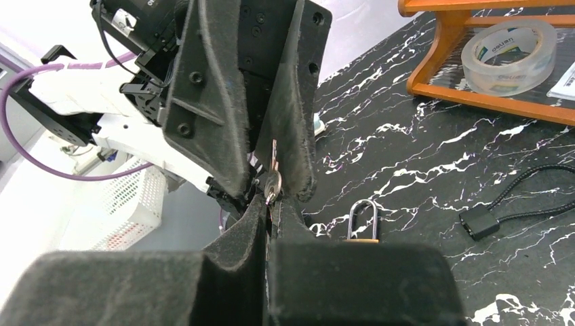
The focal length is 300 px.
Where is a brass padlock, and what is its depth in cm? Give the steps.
Position in the image: (362, 202)
Edges: (348, 219), (377, 221)
Apparent size = √((377 − 348)² + (221 − 219)²) = 29 px
True size ≈ 4.5 cm
Distance = focal length × true size / apparent size = 300 × 4.5 / 29 = 46.6 cm
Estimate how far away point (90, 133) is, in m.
0.442
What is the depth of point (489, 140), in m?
0.423
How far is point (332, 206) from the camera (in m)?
0.512
